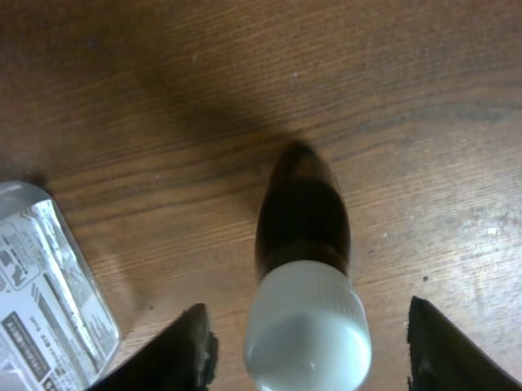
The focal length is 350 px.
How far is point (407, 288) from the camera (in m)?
0.201
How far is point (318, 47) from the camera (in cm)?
16.1
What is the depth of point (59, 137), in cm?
17.4
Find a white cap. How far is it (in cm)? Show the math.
Position in the image: (306, 338)
Edge pixels: (248, 325), (367, 325)
Span in pixels = 367 - 248 = 119 px
Physical span ≈ 2.6 cm
Depth = focal length · physical span / span in pixels = 350 · 2.6 / 119 = 7.6 cm
